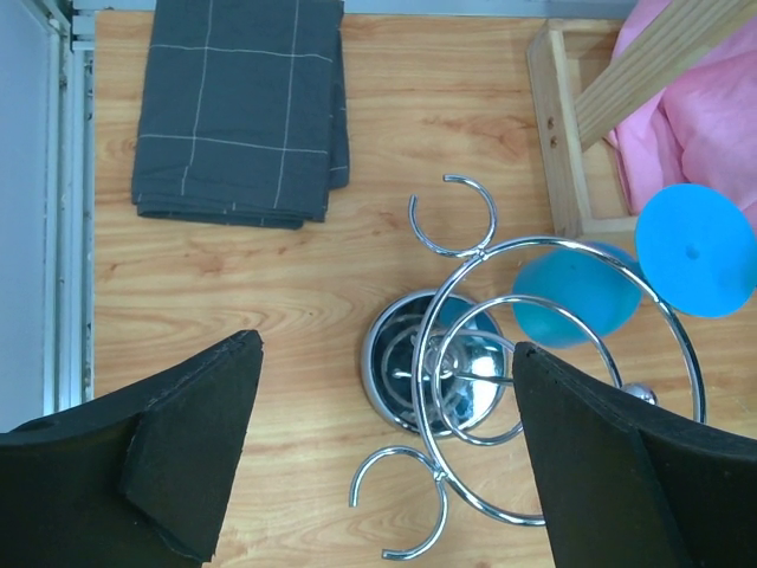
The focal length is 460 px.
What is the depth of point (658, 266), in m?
0.245
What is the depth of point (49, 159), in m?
0.472
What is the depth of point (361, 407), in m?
0.447
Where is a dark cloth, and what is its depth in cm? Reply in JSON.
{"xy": [243, 144], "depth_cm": 44.8}
